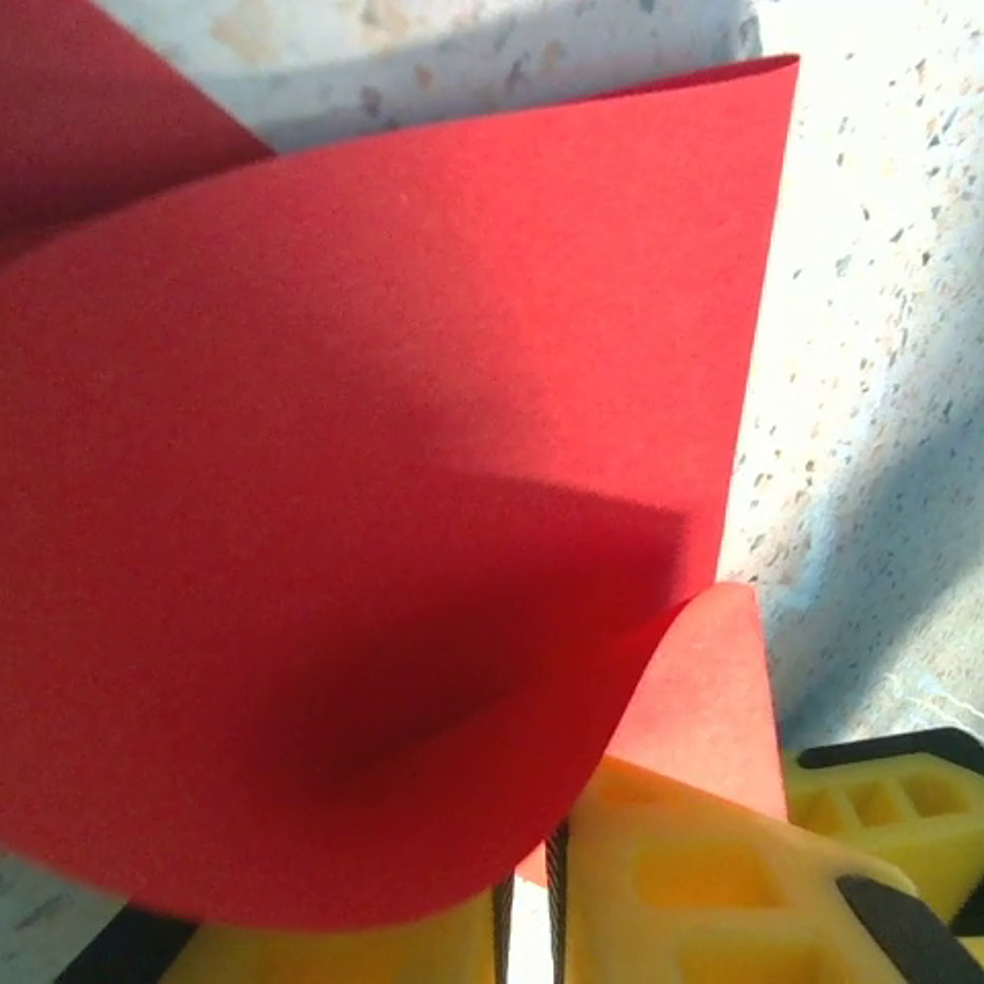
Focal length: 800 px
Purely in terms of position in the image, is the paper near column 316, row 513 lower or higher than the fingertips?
higher

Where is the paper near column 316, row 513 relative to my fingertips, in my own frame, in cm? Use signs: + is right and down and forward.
[-1.6, -4.4, -1.4]

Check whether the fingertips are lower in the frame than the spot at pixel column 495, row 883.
no

